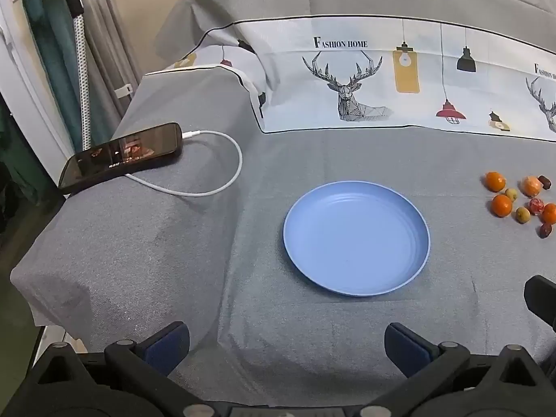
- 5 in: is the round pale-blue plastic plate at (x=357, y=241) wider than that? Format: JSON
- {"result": true}
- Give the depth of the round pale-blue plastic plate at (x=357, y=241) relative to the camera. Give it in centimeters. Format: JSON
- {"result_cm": 40.9}
